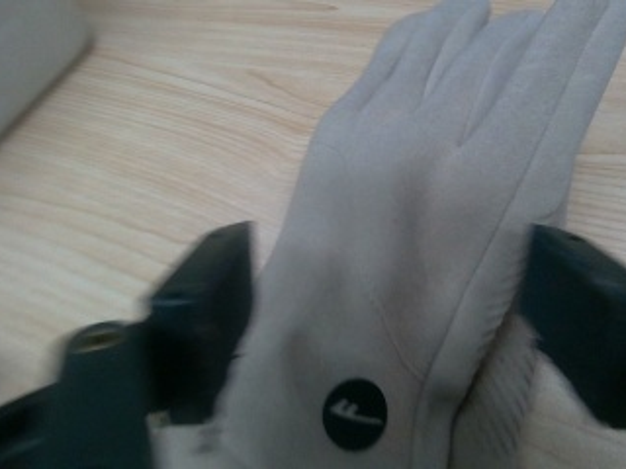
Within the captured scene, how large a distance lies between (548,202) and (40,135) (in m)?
0.242

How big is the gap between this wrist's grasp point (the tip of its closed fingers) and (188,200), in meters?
0.104

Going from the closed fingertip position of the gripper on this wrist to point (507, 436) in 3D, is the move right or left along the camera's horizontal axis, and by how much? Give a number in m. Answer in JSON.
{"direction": "right", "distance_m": 0.027}

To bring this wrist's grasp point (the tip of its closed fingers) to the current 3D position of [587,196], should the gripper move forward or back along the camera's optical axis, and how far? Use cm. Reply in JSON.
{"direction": "forward", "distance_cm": 3.2}

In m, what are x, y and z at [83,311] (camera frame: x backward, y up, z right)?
(-0.168, -0.029, -0.087)

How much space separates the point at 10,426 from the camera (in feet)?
0.191

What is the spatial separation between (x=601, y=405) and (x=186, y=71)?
9.16 inches

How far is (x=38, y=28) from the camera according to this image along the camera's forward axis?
23.1cm

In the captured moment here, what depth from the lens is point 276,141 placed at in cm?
19.1

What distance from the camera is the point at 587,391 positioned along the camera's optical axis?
6.8 centimetres

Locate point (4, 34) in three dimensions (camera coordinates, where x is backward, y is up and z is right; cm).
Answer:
(-21.9, 9.8, -15.0)

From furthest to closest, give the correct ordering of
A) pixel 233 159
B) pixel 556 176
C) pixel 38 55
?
pixel 38 55 → pixel 233 159 → pixel 556 176

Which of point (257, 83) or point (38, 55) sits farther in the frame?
point (38, 55)

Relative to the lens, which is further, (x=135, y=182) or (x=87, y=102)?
(x=87, y=102)

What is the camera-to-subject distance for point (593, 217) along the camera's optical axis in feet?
0.454

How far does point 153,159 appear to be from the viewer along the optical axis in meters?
0.203

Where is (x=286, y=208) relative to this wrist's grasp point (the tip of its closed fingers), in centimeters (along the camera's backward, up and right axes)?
(-6.0, 1.7, -2.8)

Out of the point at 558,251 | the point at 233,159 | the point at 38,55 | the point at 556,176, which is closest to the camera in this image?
the point at 558,251

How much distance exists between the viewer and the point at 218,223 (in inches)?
6.88

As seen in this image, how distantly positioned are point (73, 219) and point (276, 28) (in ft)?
0.468

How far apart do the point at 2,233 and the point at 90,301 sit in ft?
0.219

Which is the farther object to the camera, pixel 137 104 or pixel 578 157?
pixel 137 104

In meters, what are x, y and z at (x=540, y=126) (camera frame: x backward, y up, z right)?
(-0.121, 0.032, 0.068)

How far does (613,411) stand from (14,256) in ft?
0.712

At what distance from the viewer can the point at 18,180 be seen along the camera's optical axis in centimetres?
21.6

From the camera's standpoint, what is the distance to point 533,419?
10.0 centimetres
